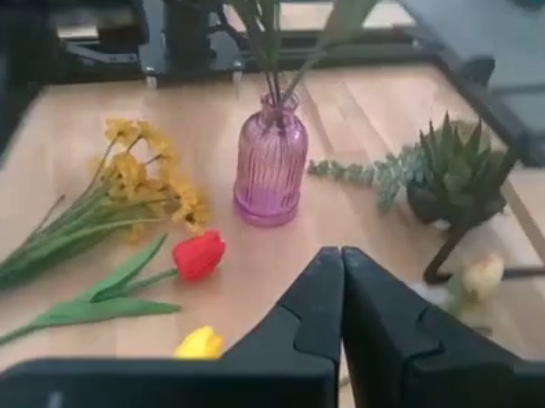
With only rightward moves allowed in the camera's view, which of the pale pink bud or the purple vase should be moved to close the gap between them?
The purple vase.
If the image were spun half a turn in its own plane, would the pale pink bud lie to the right or left of the purple vase?
Left.
Would lifting the potted succulent straight up in the picture leave it on the right side of the image?
Yes.
Splitting the image down the middle and listing items per half, on which half's list, left or right, does the potted succulent appear?
Right.
